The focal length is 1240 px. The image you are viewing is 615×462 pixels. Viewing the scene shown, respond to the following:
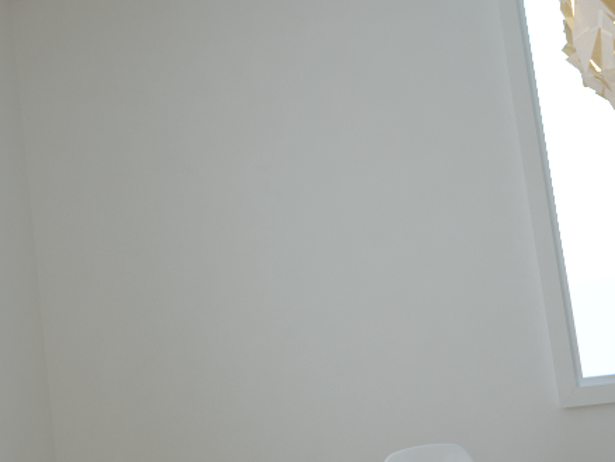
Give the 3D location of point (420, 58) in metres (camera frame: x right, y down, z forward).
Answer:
(0.42, -0.64, 4.58)

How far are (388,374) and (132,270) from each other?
3.41 feet

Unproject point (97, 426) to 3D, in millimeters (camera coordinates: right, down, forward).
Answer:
(-794, 736, 4717)

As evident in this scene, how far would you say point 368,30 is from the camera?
4.62m

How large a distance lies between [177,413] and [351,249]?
2.94 feet

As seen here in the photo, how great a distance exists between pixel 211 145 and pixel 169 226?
13.7 inches

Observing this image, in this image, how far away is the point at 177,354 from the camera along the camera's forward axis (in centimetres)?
468

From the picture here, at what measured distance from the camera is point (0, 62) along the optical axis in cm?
470

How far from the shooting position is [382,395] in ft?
14.9

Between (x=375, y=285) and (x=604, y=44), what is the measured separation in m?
2.06

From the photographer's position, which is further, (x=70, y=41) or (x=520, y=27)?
(x=70, y=41)

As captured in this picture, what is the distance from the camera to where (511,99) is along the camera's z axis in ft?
14.8

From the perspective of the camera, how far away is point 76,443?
472cm

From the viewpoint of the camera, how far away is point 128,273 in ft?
15.5

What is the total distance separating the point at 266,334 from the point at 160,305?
42 cm

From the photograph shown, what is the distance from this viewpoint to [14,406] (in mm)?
4419

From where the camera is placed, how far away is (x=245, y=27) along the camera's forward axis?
4703 millimetres

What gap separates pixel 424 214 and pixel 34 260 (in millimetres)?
1507

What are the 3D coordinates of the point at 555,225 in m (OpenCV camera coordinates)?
(0.88, -0.02, 4.45)
